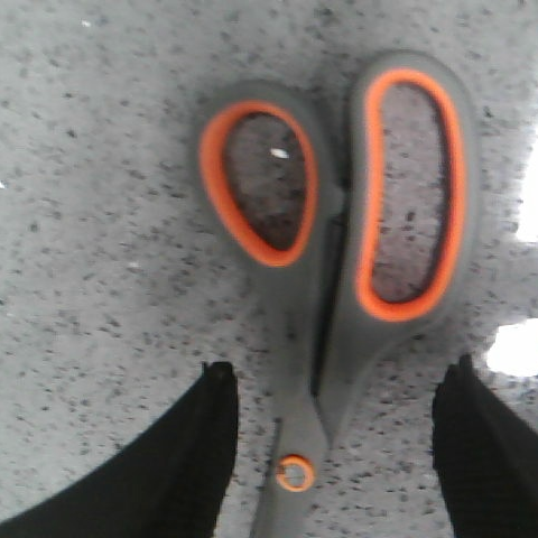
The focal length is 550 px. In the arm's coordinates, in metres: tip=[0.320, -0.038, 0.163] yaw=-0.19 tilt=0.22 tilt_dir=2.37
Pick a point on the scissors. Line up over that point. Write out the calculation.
Scissors: at (332, 324)
Where the gripper would land: (358, 339)
Error right in the picture ≈ -0.008 m
Error up in the picture ≈ 0.003 m
Picture right, in the arm's axes = (cos(yaw), sin(yaw)) = (cos(-0.19), sin(-0.19)) = (0.982, -0.189)
Picture up, in the arm's axes = (-sin(yaw), cos(yaw)) = (0.189, 0.982)
Move = error right * picture right + error up * picture up = -0.008 * (0.982, -0.189) + 0.003 * (0.189, 0.982) = (-0.007, 0.004) m
Goal = tip + move = (0.320, -0.038) + (-0.007, 0.004) = (0.313, -0.034) m
Length of the move = sqrt((-0.007)^2 + 0.004^2) = 0.008 m
Lined up before the move (within 0.02 m)? 0.008 < 0.02, so yes
